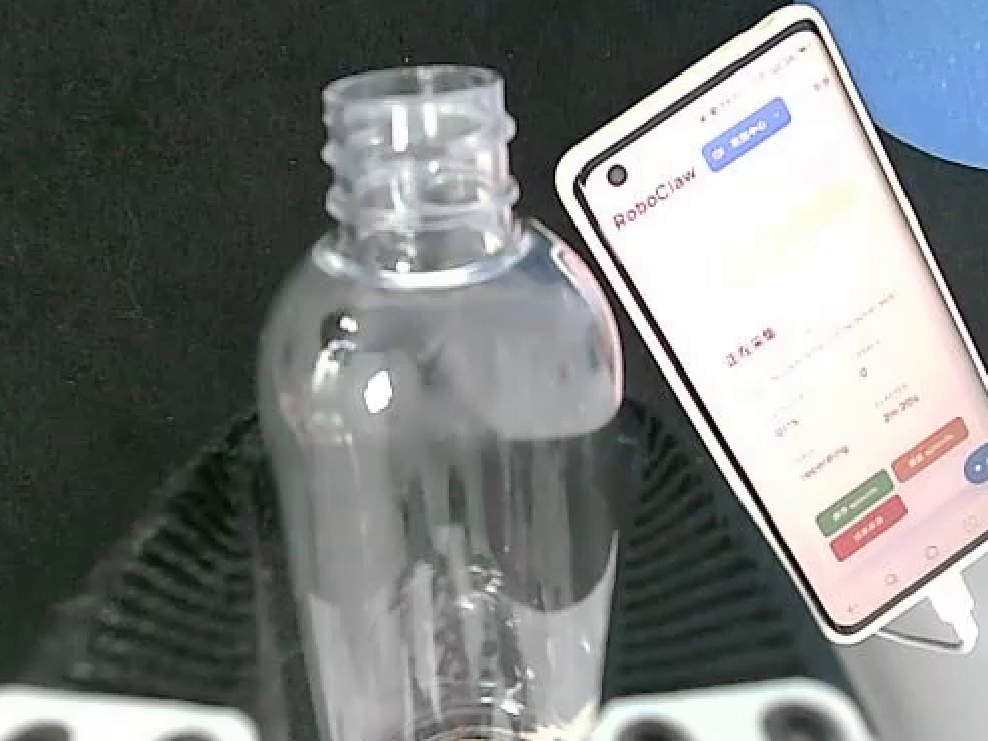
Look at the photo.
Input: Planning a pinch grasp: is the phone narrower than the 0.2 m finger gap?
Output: Yes.
